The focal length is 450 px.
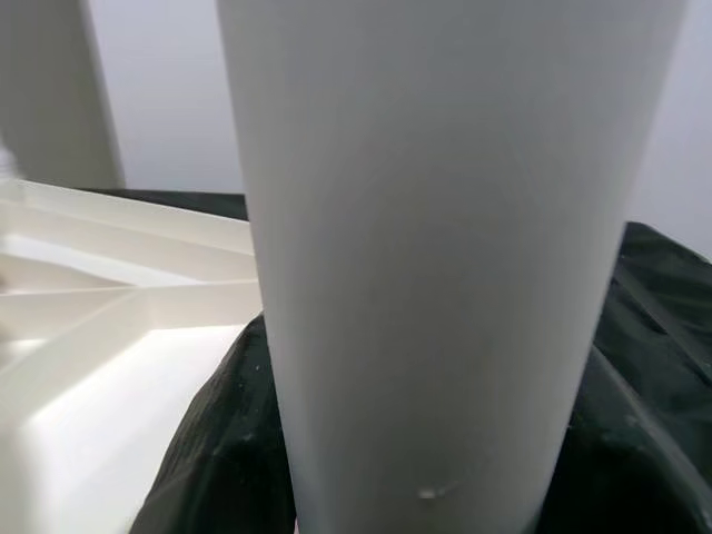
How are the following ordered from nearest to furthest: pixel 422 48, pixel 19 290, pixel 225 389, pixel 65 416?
pixel 422 48 < pixel 225 389 < pixel 65 416 < pixel 19 290

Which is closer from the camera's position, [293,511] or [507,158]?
[507,158]

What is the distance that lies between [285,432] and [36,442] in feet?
0.618

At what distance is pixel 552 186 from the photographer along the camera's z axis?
0.046m

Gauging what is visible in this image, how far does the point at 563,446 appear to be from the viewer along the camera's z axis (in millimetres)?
58

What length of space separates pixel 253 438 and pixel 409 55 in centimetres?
4.7

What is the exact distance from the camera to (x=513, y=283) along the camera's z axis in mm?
50

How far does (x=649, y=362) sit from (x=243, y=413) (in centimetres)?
28.9

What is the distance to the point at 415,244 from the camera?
47mm

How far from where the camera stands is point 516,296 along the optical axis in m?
0.051

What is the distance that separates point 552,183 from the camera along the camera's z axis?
46 millimetres

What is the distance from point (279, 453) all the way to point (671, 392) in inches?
10.50

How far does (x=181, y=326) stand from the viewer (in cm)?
26.7

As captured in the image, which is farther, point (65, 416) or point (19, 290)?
point (19, 290)

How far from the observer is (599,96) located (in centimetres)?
4.4

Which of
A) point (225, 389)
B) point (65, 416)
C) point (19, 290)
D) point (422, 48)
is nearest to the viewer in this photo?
point (422, 48)

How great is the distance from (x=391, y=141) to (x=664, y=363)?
300 millimetres

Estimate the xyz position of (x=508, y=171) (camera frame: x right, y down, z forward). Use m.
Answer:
(0.015, -0.009, 0.045)

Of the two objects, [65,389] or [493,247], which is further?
[65,389]

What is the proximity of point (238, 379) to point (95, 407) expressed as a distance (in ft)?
0.618

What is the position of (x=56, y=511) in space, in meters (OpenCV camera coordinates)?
(-0.107, 0.089, 0.160)

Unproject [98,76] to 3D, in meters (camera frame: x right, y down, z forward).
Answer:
(-0.279, -0.200, 0.486)

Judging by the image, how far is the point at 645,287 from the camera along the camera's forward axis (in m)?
0.356
